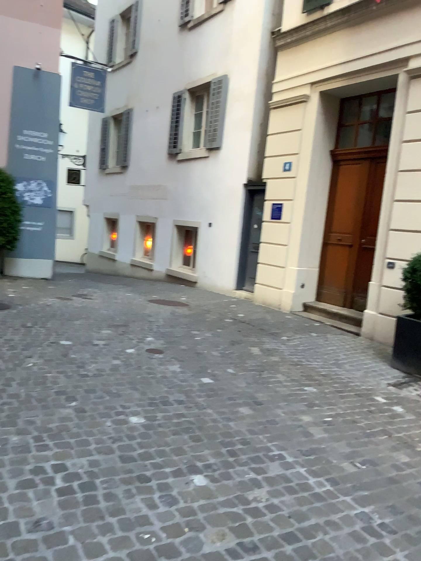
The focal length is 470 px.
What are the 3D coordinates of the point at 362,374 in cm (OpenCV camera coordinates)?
(155, 102, 475)

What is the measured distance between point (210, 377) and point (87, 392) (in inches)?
47.7

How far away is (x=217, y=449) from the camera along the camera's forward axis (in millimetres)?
2799

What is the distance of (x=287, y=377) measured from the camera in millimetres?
4402

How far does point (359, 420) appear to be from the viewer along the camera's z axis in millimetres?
3617

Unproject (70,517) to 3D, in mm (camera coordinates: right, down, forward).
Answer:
(-589, 1026, 1971)

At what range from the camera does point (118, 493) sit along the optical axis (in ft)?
7.20

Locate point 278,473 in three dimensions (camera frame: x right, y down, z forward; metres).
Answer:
(0.39, 1.12, 2.63)

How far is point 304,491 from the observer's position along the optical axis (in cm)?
249

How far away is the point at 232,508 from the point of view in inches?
87.8

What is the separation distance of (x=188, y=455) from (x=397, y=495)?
3.84ft

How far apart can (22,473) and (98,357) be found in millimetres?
1936

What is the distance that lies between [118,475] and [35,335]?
246 cm

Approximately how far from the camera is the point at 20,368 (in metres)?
3.52

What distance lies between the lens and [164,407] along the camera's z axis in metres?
3.26

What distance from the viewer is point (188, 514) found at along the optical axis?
6.97 ft
